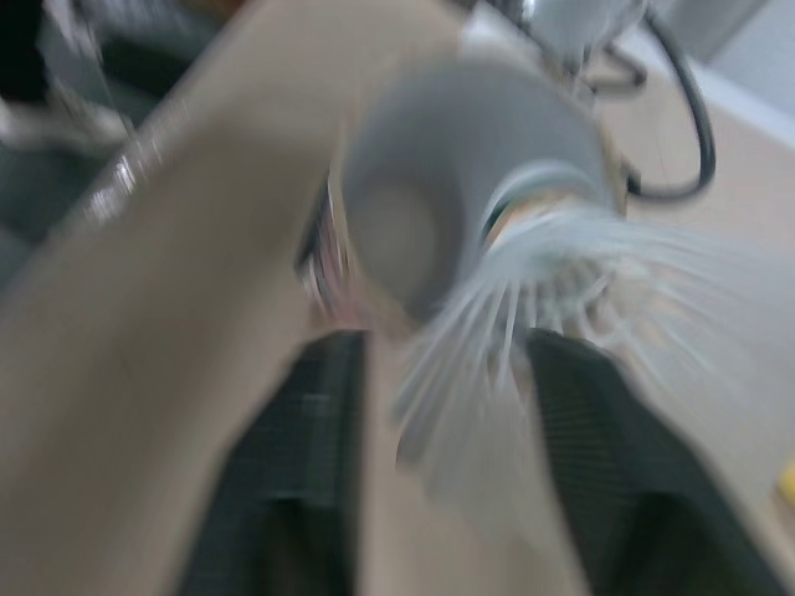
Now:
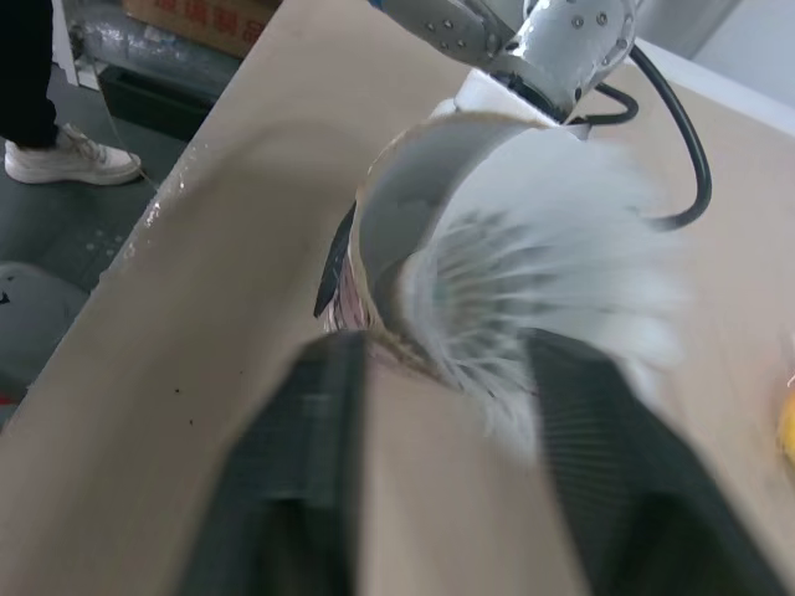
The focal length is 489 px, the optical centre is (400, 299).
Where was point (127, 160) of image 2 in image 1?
[116, 120]
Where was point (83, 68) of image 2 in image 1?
[78, 20]
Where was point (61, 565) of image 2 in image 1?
out of view
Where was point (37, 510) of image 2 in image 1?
out of view
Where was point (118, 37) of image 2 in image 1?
out of view
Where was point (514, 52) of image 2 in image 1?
out of view
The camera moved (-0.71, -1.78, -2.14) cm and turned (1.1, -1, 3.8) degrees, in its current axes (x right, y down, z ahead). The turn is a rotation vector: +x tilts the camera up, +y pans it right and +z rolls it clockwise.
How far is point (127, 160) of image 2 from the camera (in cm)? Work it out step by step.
In image 1: (116, 120)
Lens distortion: small
Without the rotation = (116, 120) rotated by (-1.1, 1, -3.8) degrees = (118, 151)
Disparity in x = 118 − 127 = -9 px, too small to triangulate
Depth ≈ 115.2 cm
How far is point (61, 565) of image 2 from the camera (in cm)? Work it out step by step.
In image 1: out of view, so can't triangulate
Depth ≈ 15.4 cm
